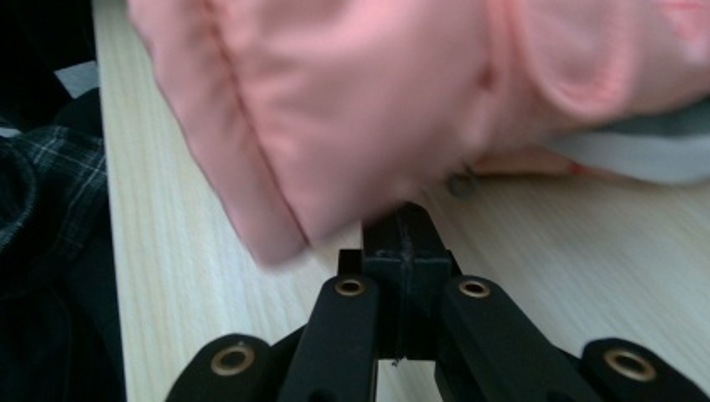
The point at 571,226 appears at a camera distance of 13 cm.
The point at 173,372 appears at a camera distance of 12 cm.
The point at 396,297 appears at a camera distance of 7 cm.
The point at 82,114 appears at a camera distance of 25 cm.
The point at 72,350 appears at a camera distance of 21 cm.
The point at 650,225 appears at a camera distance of 12 cm.
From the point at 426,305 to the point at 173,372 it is 10 cm.
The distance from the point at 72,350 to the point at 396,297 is 23 cm.
